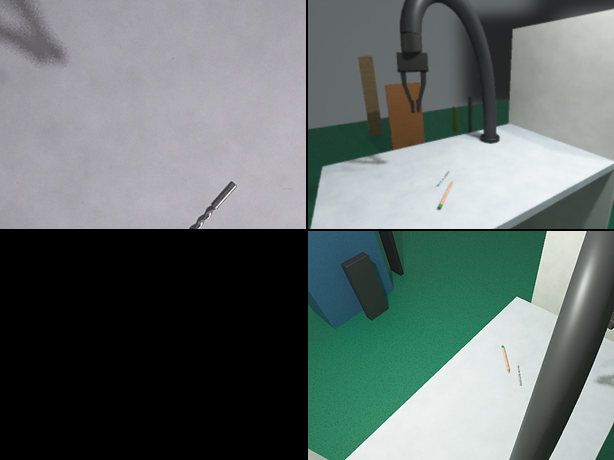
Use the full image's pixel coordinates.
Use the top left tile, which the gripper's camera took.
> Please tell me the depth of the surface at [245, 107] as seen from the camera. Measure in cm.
33.5 cm
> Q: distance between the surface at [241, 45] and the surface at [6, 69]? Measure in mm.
273 mm
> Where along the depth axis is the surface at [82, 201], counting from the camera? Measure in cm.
35.0 cm
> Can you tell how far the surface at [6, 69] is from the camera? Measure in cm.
33.7 cm
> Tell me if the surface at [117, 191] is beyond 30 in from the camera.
No
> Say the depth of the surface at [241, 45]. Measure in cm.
32.8 cm
